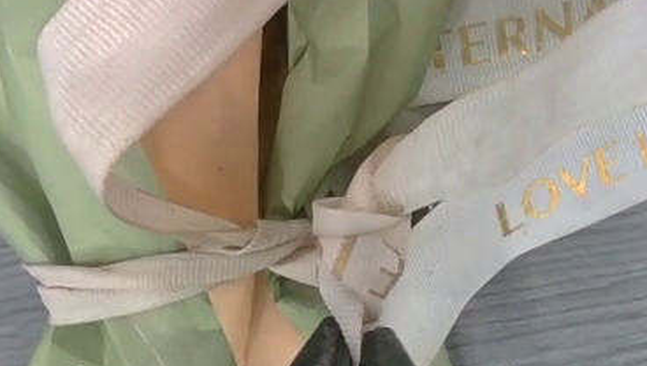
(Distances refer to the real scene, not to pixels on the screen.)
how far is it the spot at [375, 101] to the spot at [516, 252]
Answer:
I'd say 2.2 inches.
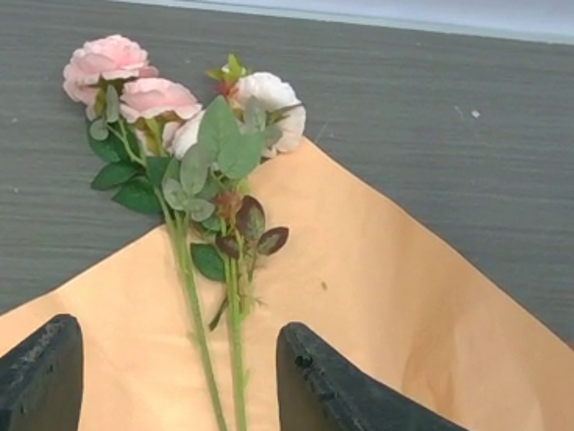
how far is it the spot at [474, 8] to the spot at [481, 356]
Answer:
I'd say 17.3 inches.
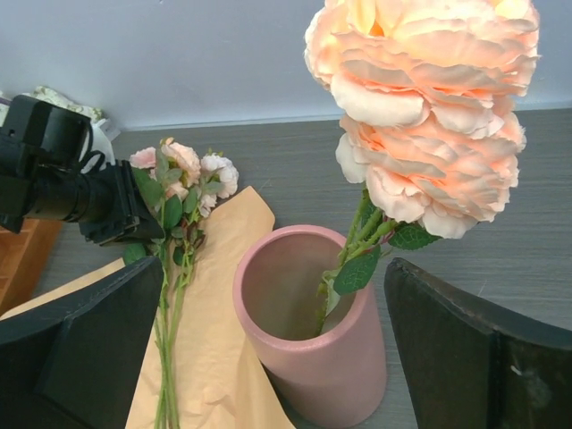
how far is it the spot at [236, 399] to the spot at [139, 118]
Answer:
I'd say 23.1 inches.
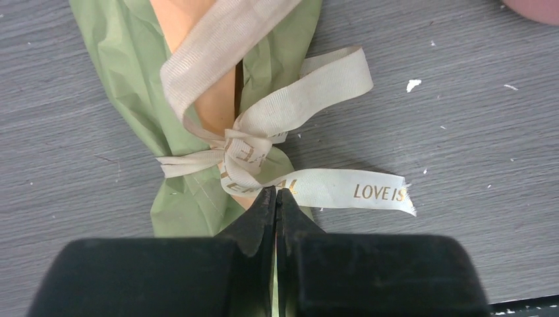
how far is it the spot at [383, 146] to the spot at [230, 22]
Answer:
I'd say 5.3 inches.
